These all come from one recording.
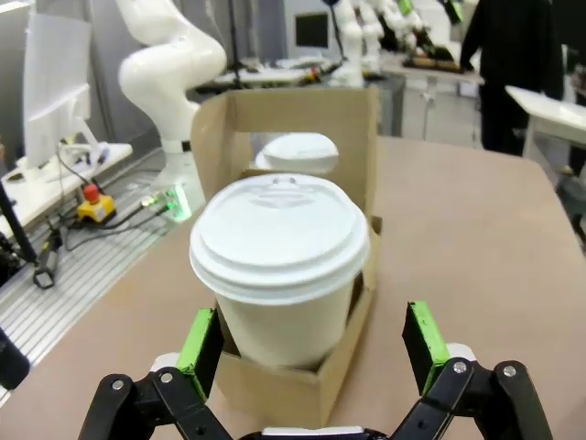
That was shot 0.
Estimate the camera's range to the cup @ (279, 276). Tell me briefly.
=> 13.5 cm or so.
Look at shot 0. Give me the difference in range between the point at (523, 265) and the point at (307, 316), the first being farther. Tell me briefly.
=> 19.6 cm, approximately.
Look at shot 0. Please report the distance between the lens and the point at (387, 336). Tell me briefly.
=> Maybe 29.4 cm.
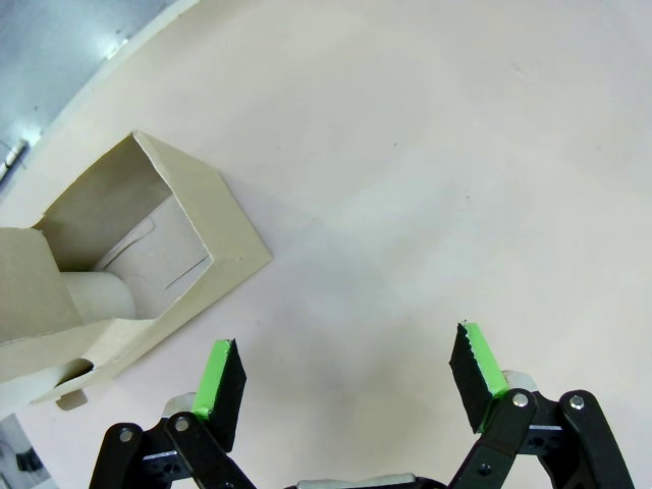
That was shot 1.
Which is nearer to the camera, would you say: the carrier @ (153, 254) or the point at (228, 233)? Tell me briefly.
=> The point at (228, 233), by the look of it.
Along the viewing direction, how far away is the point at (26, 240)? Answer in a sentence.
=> Its depth is about 15.2 cm.
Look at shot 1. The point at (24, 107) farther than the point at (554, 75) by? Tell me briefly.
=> Roughly 121.9 cm farther from the camera.
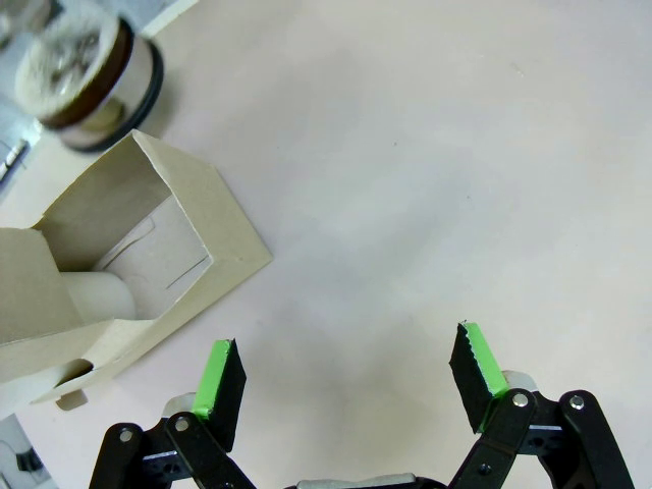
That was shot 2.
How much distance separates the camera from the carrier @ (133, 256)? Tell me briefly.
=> Looks like 26.3 cm.
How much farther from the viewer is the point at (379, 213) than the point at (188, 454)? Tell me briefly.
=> Around 16.0 cm, I think.
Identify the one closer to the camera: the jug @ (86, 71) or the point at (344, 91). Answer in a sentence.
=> The jug @ (86, 71) is the nearer one.
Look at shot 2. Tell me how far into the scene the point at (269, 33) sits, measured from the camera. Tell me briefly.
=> Somewhere near 25.6 cm.
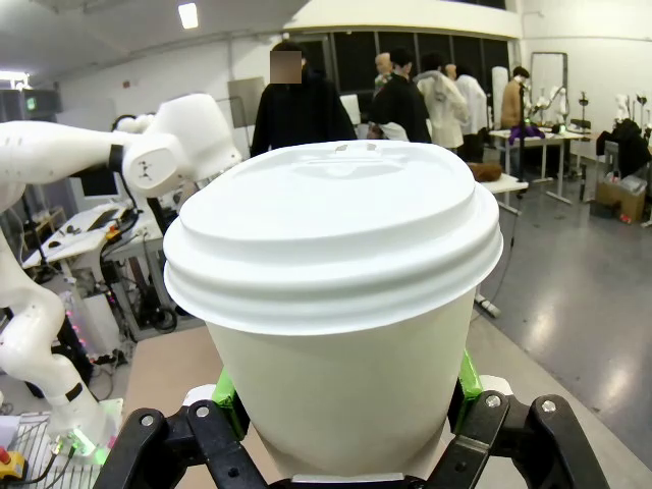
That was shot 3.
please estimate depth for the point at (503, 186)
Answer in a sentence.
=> It's 178.3 cm away.
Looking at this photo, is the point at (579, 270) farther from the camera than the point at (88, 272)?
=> yes
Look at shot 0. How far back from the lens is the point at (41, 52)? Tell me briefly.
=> Approximately 52.7 cm.
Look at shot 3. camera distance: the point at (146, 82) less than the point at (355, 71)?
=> yes
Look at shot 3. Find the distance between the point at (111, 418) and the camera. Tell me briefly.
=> Roughly 80.8 cm.
